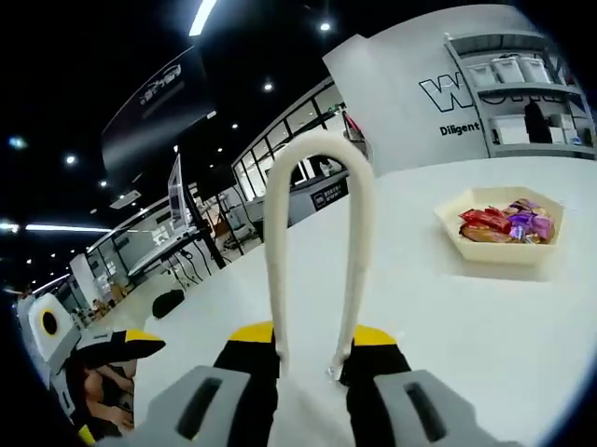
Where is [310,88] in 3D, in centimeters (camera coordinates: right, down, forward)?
(0.9, -282.9, 301.6)

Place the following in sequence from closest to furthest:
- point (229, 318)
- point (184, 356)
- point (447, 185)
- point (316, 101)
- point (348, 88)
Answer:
1. point (184, 356)
2. point (229, 318)
3. point (447, 185)
4. point (348, 88)
5. point (316, 101)

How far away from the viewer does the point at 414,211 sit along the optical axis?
35.8 cm

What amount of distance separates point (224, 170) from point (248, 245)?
1.818m

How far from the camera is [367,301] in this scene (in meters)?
0.191

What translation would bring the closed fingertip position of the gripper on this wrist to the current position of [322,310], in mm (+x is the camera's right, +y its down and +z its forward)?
(3, 27, 78)

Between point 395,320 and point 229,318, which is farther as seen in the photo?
point 229,318

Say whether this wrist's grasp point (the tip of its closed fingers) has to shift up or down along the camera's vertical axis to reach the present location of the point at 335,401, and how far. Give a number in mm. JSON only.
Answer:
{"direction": "down", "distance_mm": 61}

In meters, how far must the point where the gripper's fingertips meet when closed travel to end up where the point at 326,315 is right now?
0.074

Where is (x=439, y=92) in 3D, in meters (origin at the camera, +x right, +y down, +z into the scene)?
(1.519, -1.672, 1.448)

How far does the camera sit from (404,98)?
5.731ft

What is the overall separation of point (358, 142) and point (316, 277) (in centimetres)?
240.5

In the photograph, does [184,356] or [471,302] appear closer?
[471,302]

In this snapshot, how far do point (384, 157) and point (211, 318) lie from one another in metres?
2.544

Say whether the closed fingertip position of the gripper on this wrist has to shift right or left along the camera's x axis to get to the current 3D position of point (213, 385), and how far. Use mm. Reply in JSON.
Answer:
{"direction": "left", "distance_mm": 43}

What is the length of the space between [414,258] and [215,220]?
16.722 ft

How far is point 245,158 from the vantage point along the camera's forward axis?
17.017ft

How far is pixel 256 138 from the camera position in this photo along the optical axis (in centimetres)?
473.2

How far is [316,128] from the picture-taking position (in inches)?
136.44

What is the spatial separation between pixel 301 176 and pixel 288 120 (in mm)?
1918

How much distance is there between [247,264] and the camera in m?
0.439

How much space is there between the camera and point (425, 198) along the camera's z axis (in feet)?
1.310

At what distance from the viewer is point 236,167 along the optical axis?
17.385ft

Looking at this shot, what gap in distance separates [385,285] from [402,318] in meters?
0.055

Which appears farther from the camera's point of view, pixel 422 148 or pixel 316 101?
pixel 316 101

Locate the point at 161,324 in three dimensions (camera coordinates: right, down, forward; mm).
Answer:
(-302, 182, 286)

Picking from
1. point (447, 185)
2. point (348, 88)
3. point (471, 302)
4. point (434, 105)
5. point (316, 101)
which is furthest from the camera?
point (316, 101)
